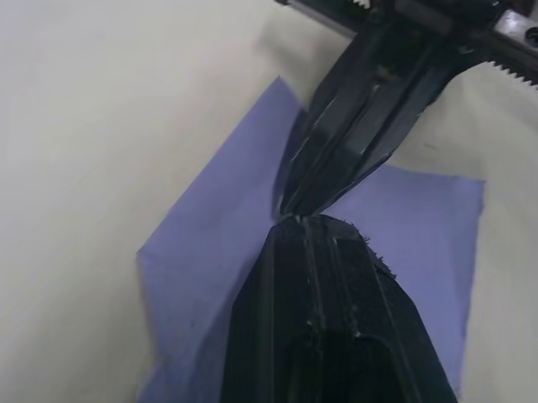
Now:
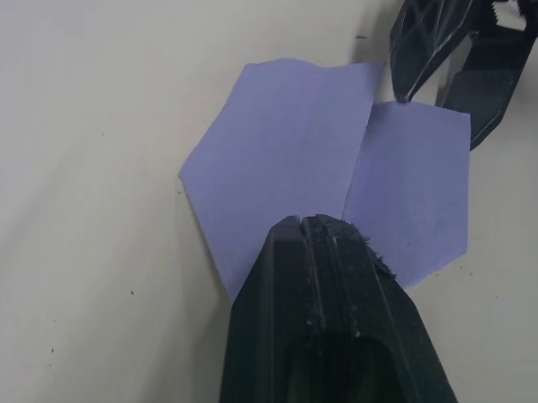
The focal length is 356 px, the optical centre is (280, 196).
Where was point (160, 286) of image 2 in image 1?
out of view
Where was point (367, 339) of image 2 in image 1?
on the gripper
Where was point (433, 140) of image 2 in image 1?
hidden
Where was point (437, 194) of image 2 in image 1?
hidden
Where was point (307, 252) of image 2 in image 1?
on the gripper
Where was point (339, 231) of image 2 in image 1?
on the gripper
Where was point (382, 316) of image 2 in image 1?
on the gripper
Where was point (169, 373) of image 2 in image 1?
out of view
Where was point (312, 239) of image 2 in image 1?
on the gripper
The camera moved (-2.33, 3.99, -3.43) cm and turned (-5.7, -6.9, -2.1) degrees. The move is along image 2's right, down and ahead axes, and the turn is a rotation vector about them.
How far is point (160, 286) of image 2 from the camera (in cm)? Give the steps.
Match in image 1: out of view, so can't triangulate
Depth by eye ≈ 12.9 cm
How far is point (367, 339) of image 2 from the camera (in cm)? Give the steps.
Match in image 1: it moves with the camera, so can't triangulate
Depth by eye ≈ 5.5 cm
